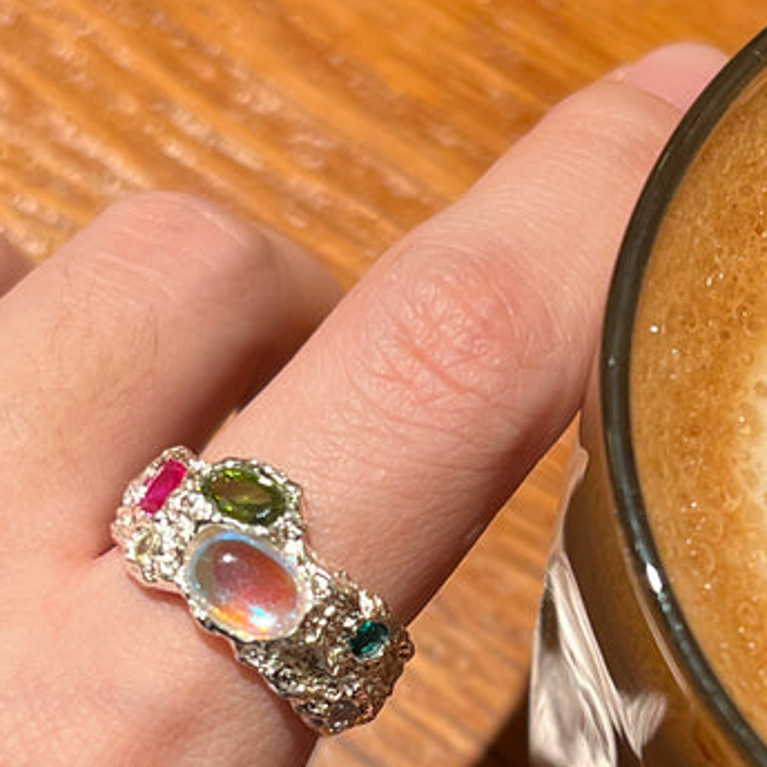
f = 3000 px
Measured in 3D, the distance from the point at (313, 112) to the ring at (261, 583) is 5.1 cm.
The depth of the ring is 17.9 cm.
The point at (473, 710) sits 20.9 cm from the camera.
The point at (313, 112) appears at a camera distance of 21.6 cm.
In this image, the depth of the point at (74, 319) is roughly 19.2 cm.
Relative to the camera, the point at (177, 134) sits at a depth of 21.5 cm.
